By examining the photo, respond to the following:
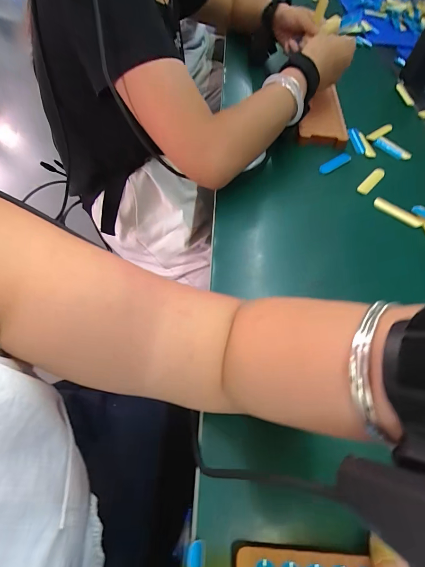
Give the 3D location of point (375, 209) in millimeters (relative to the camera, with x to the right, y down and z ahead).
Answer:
(215, -98, 408)

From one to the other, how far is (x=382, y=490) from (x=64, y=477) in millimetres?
181

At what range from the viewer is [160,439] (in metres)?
0.38

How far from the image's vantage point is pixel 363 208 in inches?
16.34

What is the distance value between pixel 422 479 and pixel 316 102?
493mm

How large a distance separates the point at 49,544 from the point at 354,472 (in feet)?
0.58

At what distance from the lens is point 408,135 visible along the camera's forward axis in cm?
50.8

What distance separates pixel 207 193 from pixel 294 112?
24.3 centimetres

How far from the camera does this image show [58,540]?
0.18 meters

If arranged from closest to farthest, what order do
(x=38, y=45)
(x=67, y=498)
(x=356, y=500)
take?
(x=356, y=500), (x=67, y=498), (x=38, y=45)

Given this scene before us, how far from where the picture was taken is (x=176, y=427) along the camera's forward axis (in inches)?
15.17

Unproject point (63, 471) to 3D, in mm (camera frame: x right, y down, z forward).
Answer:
(-94, 118, 194)

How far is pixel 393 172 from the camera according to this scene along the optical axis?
433 mm

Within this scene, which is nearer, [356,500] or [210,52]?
[356,500]

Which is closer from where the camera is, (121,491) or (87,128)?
(121,491)

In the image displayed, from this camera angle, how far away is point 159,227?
1.957 feet

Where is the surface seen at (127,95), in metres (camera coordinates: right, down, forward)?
(-0.102, -0.225, 0.370)

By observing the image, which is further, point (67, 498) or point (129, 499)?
point (129, 499)

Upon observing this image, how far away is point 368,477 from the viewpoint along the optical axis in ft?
0.40

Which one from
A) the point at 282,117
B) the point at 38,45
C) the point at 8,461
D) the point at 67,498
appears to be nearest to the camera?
the point at 8,461

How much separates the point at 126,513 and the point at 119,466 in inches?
1.85

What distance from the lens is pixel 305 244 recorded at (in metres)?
0.48

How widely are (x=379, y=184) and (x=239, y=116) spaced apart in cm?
21.5
